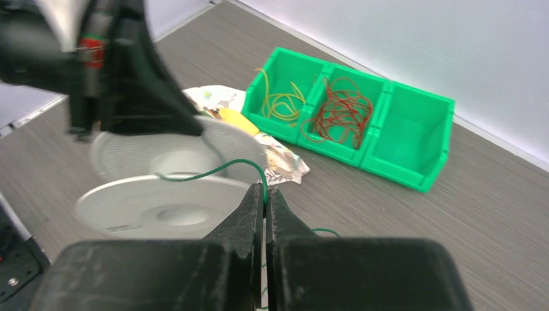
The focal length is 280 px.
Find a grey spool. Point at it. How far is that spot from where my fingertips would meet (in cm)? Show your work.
Where the fingertips would meet: pixel (265, 193), depth ≈ 14.9 cm
Grey spool: pixel (126, 157), depth ≈ 28.7 cm
Ahead = object depth - fingertip depth = 28.7 - 14.9 = 13.8 cm
Right of the fingertips ≈ -14.6 cm
Down from the fingertips ≈ -2.0 cm
Distance = √(ahead² + right² + down²) = √(13.8² + (-14.6)² + (-2.0)²) = 20.2 cm
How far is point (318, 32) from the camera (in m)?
0.722
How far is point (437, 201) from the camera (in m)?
0.499
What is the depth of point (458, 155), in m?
0.546
